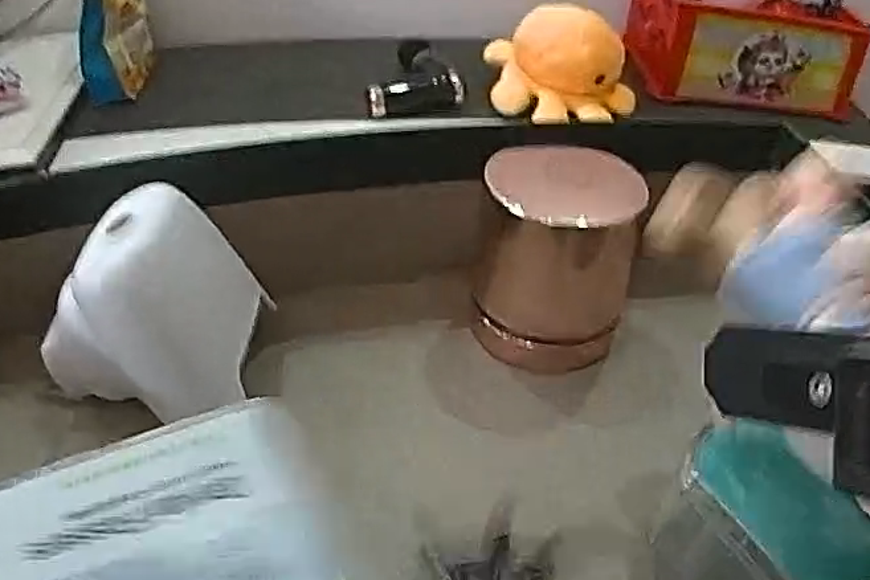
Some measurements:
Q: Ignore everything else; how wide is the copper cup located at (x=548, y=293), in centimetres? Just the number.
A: 3.9
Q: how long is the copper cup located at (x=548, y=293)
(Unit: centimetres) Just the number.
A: 6.5
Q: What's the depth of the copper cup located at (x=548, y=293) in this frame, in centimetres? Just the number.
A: 22.0
